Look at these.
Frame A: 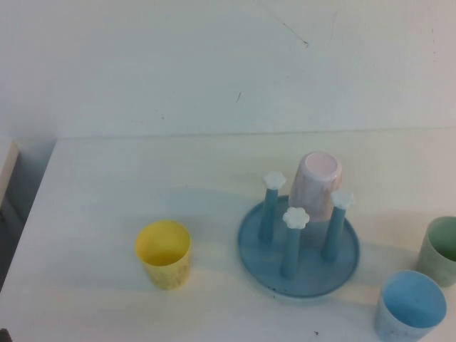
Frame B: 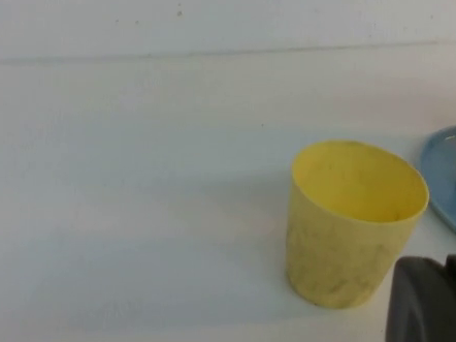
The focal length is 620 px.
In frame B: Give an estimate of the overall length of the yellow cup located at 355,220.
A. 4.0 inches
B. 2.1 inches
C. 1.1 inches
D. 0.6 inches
A.
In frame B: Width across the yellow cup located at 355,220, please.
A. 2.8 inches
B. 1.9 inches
A.
